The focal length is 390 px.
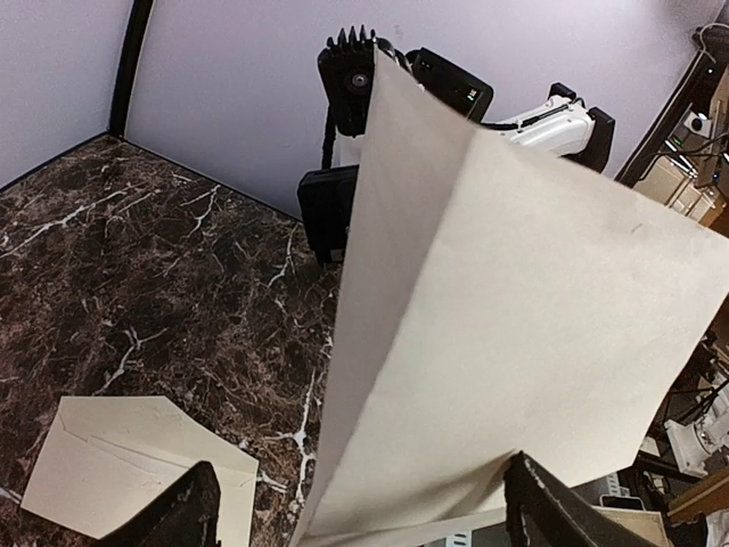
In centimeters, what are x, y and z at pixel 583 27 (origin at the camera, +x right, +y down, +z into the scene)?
(39.3, -42.4, 49.7)

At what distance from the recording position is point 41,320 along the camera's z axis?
35.7 centimetres

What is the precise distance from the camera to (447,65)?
23.9 centimetres

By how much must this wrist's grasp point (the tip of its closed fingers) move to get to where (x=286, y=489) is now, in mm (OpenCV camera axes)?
(-74, 169, 270)

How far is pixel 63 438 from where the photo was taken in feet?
0.94

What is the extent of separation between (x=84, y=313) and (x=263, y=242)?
0.32 metres

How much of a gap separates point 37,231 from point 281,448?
45.9cm

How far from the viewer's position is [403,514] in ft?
0.30

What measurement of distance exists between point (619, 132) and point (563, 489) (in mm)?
750

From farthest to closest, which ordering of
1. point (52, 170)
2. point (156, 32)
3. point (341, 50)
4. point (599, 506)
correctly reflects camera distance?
point (156, 32)
point (52, 170)
point (599, 506)
point (341, 50)

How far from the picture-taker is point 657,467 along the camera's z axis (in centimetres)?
60.8

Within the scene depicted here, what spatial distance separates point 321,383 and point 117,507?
0.949ft

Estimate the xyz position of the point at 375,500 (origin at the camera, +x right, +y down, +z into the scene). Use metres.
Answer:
(0.005, 0.055, 0.085)

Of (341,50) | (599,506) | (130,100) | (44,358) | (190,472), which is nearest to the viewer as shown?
(190,472)

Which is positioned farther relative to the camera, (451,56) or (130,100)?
(130,100)

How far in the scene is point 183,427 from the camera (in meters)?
0.36

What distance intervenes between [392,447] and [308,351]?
449mm

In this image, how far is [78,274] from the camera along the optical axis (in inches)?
16.86

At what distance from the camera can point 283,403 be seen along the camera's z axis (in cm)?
44.1

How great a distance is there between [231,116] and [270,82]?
11.0 centimetres

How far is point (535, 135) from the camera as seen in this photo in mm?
360

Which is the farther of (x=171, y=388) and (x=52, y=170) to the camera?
(x=52, y=170)

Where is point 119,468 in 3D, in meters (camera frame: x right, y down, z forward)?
(-0.224, 0.184, 0.294)

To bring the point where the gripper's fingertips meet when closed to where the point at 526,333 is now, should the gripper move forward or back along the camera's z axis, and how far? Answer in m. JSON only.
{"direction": "back", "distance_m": 0.018}

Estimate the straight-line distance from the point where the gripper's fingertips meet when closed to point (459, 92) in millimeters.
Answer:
249

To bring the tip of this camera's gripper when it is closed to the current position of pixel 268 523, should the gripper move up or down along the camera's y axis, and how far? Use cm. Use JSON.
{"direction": "down", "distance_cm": 19.0}

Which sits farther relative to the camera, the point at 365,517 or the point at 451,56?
the point at 451,56
